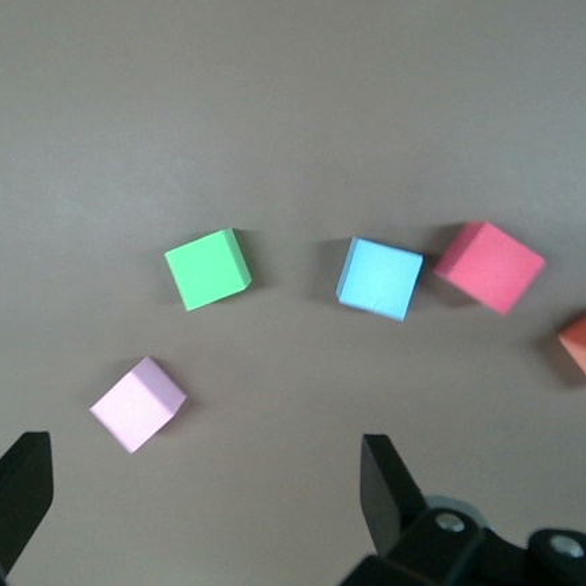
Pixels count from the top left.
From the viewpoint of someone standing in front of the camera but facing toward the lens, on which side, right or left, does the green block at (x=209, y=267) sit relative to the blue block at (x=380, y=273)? right
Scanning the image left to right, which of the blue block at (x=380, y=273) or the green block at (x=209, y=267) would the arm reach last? the blue block
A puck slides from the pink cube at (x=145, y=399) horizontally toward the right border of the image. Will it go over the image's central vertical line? yes
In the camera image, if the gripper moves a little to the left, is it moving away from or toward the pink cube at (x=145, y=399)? toward
